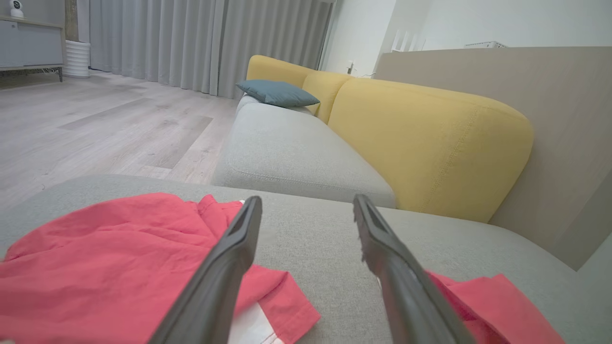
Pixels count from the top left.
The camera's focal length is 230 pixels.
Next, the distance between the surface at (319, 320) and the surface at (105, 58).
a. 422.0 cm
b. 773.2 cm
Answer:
a
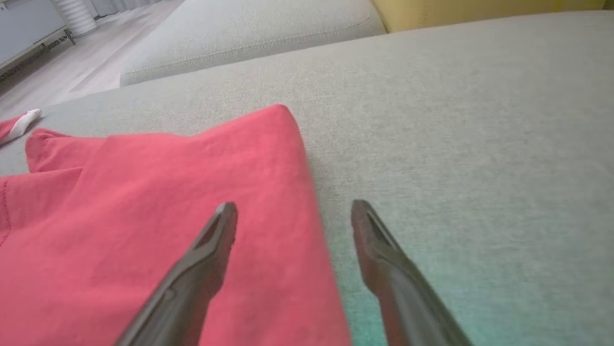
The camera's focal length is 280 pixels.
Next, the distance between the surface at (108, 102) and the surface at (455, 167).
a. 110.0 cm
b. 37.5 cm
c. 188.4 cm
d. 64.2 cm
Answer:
b
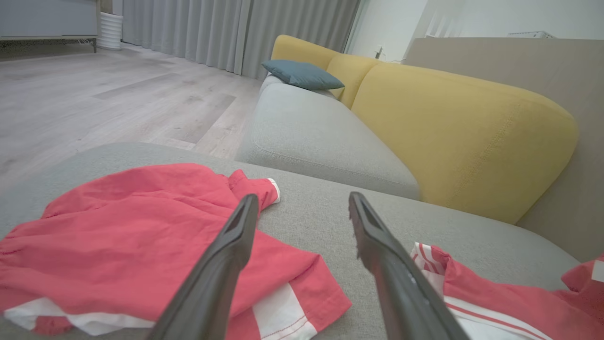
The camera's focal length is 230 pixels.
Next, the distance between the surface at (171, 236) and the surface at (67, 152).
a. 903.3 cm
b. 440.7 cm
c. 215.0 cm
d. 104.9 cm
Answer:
d
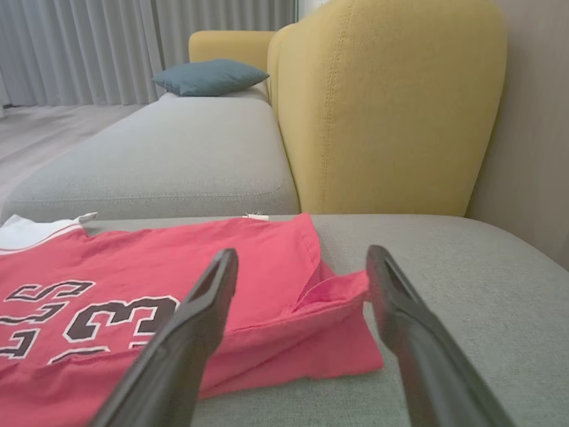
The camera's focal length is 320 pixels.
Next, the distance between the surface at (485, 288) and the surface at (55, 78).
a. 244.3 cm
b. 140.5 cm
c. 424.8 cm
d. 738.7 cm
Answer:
c
